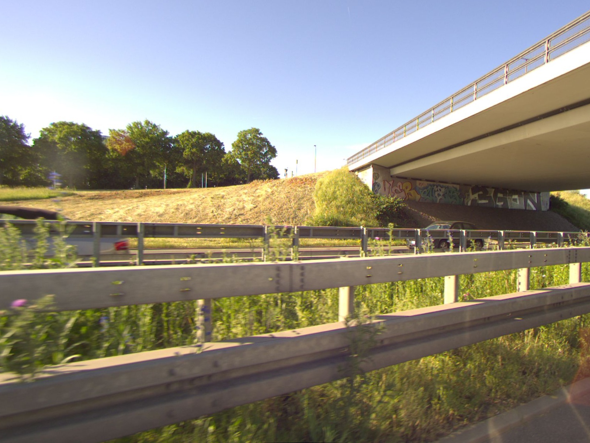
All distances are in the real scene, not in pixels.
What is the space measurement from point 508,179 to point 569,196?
3544cm

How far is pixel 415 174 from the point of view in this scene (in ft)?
121

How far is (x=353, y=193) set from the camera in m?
32.4

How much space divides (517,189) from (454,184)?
13.7m

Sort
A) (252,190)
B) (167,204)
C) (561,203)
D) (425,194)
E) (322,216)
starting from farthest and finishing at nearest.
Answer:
(561,203) > (425,194) > (252,190) > (167,204) > (322,216)

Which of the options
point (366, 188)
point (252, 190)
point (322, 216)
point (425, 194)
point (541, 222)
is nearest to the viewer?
point (322, 216)

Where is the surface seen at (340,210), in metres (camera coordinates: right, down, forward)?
(3.69, -0.80, 29.17)

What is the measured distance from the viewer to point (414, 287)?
4.33 m

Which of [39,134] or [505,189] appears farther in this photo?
[39,134]

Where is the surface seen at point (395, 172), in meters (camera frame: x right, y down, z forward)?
(9.84, -4.61, 35.11)

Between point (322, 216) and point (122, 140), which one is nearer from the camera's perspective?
point (322, 216)

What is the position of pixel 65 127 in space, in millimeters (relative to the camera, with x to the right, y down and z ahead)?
(-41688, -16452, 67342)

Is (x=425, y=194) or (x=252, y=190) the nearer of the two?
(x=252, y=190)

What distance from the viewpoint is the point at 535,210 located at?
48147 mm

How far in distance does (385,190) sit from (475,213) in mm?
11704

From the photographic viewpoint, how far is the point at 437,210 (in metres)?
36.5

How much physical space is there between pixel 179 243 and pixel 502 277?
5292 millimetres

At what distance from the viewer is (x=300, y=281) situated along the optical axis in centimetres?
237

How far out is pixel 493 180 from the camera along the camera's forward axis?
39.8 meters

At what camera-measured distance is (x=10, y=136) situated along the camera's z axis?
6871 centimetres

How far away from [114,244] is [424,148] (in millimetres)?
24068

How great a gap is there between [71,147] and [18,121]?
12.7m

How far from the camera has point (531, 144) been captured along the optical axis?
19.2 meters
